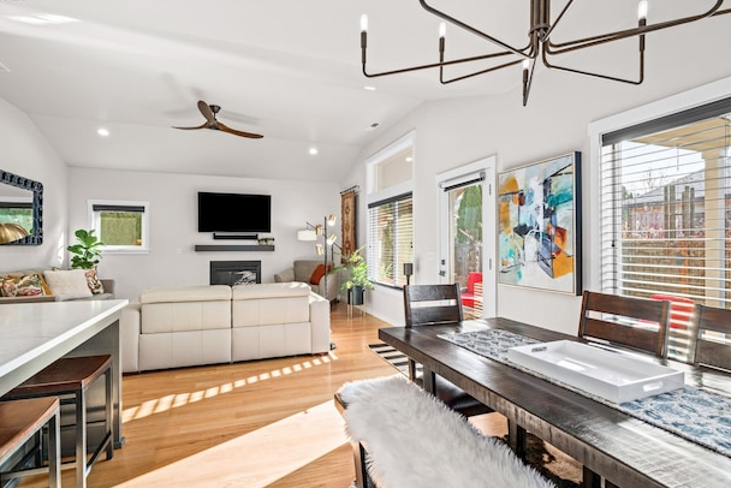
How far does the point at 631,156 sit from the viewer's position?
2.38 metres

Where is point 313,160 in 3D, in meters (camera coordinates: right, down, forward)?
(-1.04, -1.65, 7.37)

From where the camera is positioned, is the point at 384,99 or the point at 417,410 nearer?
the point at 417,410

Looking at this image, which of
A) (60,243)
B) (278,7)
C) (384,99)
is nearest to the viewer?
(278,7)

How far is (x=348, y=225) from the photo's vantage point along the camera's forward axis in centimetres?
739

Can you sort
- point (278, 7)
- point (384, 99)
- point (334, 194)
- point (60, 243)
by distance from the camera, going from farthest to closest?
point (334, 194) → point (60, 243) → point (384, 99) → point (278, 7)

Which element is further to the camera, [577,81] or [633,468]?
[577,81]

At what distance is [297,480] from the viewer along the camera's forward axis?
6.28 ft

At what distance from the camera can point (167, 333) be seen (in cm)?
345

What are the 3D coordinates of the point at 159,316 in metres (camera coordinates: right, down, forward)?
(-1.89, 0.66, 3.40)

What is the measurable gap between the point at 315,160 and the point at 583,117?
5428mm

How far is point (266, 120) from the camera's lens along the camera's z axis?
554 cm

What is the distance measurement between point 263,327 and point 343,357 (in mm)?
869

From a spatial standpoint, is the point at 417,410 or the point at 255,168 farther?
the point at 255,168

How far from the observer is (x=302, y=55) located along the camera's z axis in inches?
110

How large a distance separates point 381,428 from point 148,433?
6.59 ft

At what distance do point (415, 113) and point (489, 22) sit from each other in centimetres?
265

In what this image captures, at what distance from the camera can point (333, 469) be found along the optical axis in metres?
2.00

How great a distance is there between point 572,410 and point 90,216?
26.4ft

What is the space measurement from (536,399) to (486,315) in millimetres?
2627

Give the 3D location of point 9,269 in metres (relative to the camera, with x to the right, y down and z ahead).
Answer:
(-4.55, 0.33, 4.70)

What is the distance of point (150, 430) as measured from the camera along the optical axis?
239cm

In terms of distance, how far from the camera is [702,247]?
2.05 m
